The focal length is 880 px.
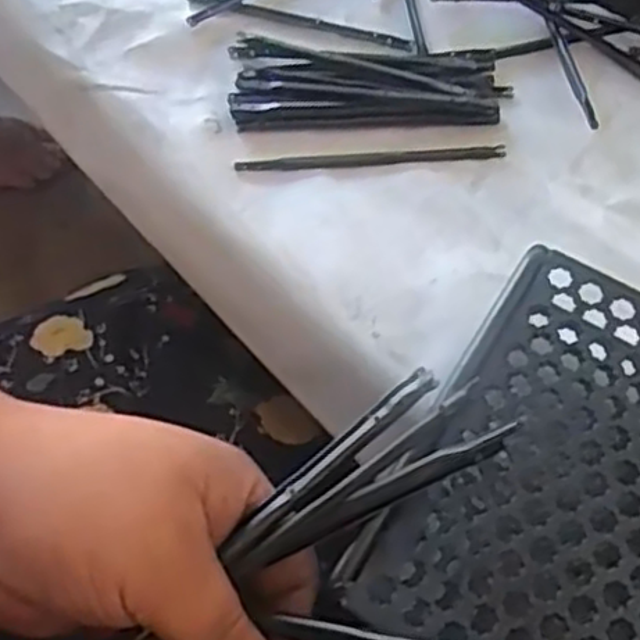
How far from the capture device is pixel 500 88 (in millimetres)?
447

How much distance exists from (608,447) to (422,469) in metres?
0.062

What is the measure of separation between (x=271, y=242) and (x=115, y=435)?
16.8 cm

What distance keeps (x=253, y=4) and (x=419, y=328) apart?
22.1cm

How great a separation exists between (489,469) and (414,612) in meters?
0.049

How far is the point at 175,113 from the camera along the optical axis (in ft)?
1.502

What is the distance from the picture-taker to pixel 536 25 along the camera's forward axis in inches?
17.90

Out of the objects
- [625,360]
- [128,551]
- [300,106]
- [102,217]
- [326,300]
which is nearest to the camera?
[128,551]

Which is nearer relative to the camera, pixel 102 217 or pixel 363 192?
pixel 363 192

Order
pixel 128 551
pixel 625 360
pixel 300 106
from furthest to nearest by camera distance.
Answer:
pixel 300 106
pixel 625 360
pixel 128 551

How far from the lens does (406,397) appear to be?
0.279 metres

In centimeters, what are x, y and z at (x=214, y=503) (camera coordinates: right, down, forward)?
(-3.2, 5.5, 27.5)

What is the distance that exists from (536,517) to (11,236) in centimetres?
90.5

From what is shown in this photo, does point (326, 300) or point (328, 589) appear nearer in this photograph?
point (328, 589)

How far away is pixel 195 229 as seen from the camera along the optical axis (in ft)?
1.443

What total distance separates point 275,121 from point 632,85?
0.610 ft

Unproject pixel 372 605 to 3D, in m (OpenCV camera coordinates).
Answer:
(0.016, 0.084, 0.268)

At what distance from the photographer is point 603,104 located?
17.10 inches

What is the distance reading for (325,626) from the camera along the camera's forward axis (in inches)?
10.60

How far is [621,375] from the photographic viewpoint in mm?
294

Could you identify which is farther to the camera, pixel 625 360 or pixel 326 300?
pixel 326 300

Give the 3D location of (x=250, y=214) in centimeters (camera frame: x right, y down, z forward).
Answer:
(-3.4, -5.2, 42.7)

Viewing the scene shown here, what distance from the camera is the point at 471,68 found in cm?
44.5
